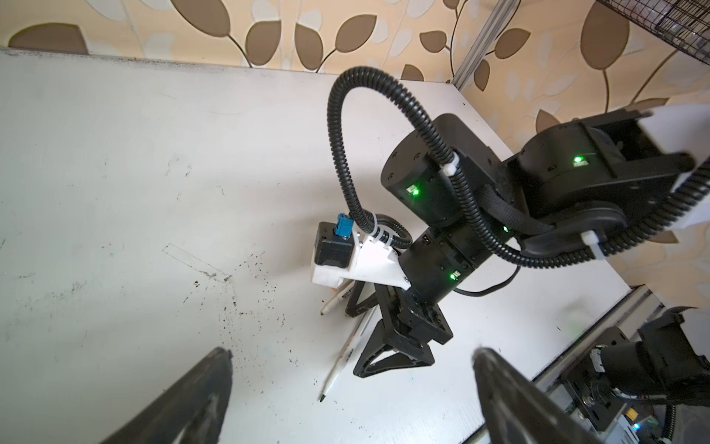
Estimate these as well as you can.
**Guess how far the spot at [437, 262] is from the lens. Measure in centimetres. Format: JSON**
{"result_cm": 22.0}

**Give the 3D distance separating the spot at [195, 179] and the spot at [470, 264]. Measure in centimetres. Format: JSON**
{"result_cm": 37.8}

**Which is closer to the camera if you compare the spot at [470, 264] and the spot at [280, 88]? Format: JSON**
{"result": "spot at [470, 264]"}

